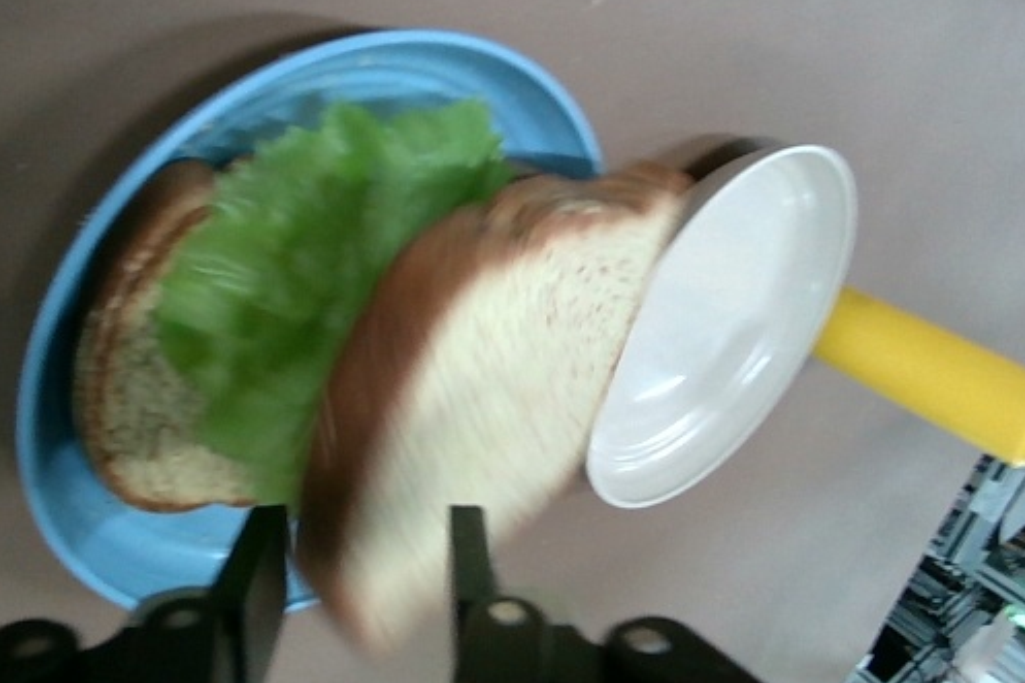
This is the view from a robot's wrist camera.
Input: Compare the depth of the bread located at (481,353) and the blue plate located at (133,554); which is closer to the camera? Tell me briefly.
Output: It looks like the bread is nearer.
Input: Tell me how far it is between the blue plate located at (133,554) and the bread located at (481,353). Tell me briefly.
Output: ~13.7 cm
Input: What's the overall length of the bread located at (481,353)? Tell me briefly.
Output: I'd say 11.9 cm.
